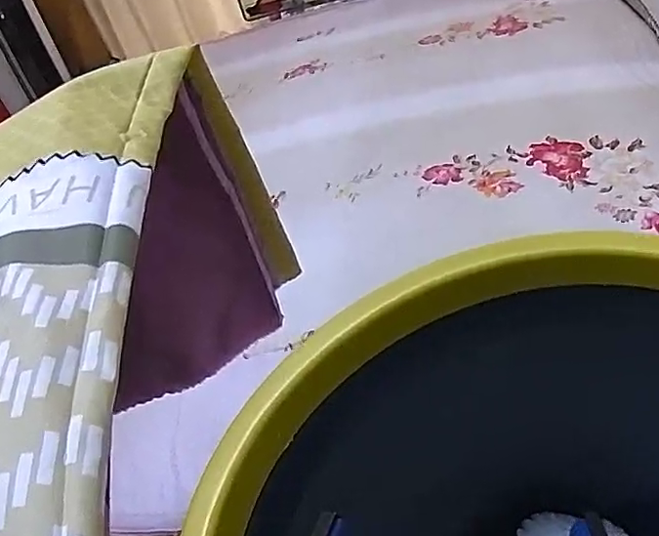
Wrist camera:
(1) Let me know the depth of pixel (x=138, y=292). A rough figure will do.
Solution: Around 48 cm.
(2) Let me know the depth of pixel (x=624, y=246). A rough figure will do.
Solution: Around 19 cm.
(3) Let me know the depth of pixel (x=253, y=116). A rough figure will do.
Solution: Around 156 cm.
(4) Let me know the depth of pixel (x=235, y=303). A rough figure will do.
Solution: Around 53 cm.
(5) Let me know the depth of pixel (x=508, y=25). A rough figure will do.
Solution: Around 154 cm.
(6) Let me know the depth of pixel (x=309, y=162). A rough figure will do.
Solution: Around 127 cm.
